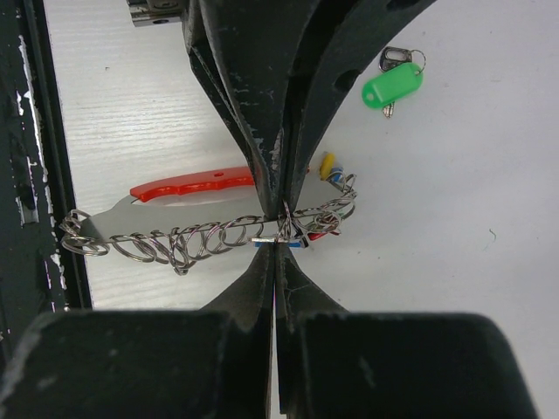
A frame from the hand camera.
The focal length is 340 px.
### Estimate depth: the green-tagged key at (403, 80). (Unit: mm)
It's roughly 249 mm from the lens.

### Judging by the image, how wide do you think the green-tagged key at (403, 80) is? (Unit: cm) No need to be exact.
2 cm or so.

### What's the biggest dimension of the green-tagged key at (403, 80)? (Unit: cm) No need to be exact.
close to 5 cm

